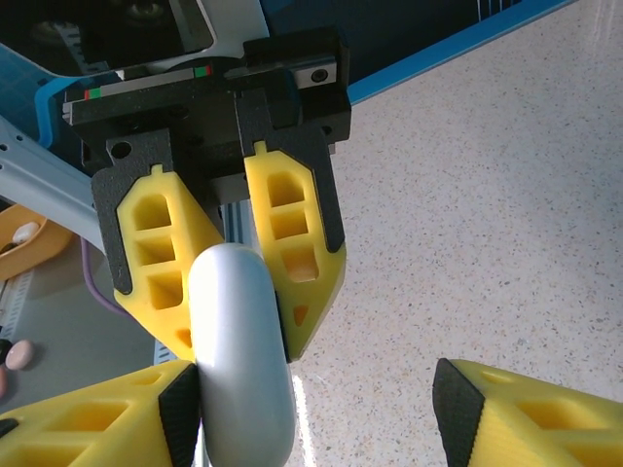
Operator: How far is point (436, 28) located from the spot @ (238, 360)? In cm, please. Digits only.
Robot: 73.3
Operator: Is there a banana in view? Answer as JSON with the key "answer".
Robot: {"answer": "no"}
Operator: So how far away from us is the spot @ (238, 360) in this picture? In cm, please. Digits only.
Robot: 8.9
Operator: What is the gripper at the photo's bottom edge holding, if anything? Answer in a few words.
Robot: Nothing; its fingers are open.
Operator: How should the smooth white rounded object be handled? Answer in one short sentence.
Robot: Grip it gently but securely by its sides, as its smooth surface could slip.
